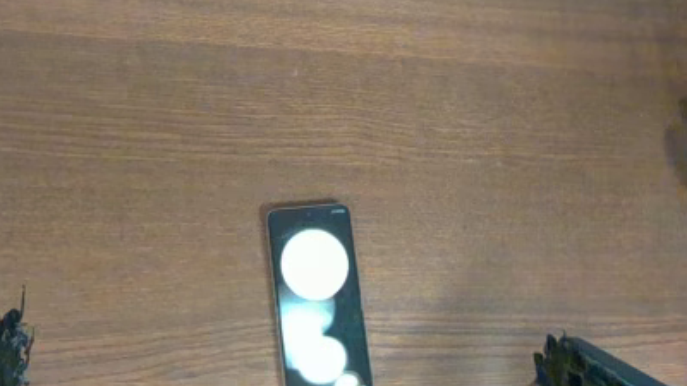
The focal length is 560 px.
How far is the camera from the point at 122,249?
0.422 m

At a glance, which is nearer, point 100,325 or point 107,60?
point 100,325

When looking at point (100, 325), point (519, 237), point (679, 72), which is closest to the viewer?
point (100, 325)

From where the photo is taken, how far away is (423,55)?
539 mm

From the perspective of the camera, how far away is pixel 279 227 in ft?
1.504

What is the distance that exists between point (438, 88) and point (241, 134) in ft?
0.645

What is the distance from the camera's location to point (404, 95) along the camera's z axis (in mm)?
524

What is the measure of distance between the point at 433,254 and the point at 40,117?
348 mm

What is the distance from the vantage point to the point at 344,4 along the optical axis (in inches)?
20.59

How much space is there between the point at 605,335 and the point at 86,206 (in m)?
0.471

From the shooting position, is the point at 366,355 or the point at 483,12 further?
the point at 483,12

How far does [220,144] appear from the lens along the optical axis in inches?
18.16

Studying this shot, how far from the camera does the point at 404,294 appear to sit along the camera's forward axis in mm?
486

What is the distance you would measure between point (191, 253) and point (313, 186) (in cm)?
11.7

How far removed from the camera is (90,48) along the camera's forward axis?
0.442 metres

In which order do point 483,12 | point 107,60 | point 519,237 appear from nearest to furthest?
point 107,60, point 519,237, point 483,12

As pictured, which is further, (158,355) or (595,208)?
(595,208)

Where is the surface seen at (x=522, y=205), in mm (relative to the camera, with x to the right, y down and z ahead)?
(167, 11, 540)

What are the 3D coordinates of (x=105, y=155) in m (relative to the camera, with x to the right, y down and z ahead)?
(-0.191, -0.030, 0.431)

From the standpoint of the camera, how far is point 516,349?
0.509 m

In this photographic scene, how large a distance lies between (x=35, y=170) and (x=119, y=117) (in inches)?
3.02

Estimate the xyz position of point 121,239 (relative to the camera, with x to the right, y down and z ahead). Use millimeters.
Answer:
(-174, 36, 423)

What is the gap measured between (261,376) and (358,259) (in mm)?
122
